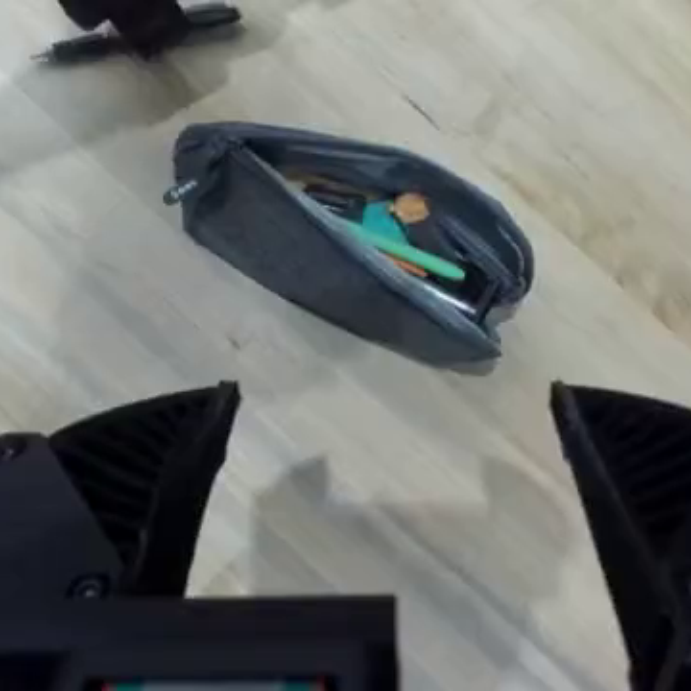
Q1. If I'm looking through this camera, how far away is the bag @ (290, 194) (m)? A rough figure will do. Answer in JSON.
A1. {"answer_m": 0.39}

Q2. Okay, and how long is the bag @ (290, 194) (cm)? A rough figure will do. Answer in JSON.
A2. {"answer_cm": 23}

